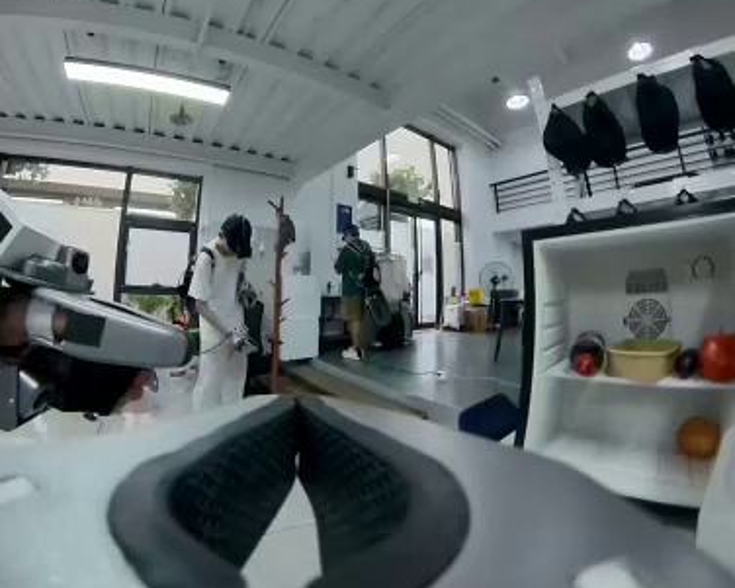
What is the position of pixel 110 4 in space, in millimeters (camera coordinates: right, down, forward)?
(-1502, -1784, 821)

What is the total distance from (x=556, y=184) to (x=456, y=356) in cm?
306.4

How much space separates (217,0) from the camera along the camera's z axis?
1105 mm

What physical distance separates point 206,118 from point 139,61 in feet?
3.361

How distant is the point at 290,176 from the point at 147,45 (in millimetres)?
2555

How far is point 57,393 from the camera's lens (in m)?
0.137

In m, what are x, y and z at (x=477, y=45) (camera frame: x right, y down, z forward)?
(0.897, -1.719, 1.681)

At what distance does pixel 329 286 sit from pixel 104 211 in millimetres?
3147

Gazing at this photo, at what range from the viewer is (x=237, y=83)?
1.942 metres

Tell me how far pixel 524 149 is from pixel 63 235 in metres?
8.830

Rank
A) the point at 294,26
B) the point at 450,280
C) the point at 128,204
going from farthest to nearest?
the point at 450,280 > the point at 128,204 > the point at 294,26

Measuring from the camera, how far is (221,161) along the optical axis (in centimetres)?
310.9

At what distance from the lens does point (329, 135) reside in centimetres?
307.3

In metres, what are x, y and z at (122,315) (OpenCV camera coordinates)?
(-0.146, 0.018, 0.140)

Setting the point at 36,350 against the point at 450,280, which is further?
the point at 450,280

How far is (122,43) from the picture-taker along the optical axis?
1.164 m

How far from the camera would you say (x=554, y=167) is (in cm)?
104.2

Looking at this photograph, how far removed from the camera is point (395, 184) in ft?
17.263

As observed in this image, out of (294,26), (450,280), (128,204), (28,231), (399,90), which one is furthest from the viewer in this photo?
(450,280)

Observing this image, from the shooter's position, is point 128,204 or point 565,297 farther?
point 128,204

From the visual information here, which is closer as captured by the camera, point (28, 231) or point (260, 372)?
point (28, 231)

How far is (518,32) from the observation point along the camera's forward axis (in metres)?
1.482

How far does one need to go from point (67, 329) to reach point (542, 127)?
1.456m
